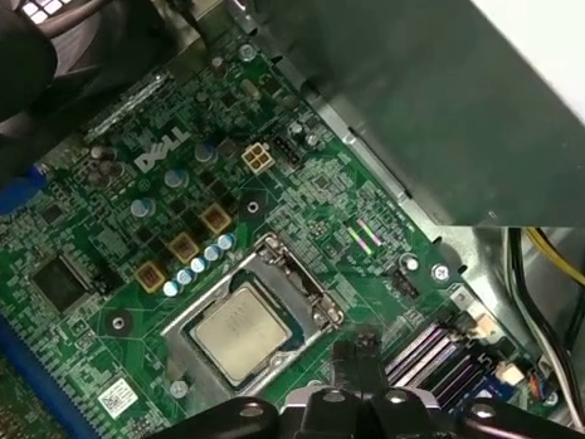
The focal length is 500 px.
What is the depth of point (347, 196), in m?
0.225
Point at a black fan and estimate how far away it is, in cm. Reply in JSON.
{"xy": [11, 83], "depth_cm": 12.9}
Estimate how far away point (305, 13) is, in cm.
17.2
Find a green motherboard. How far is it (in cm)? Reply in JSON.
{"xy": [213, 162], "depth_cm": 22.3}
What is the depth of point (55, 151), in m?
0.217
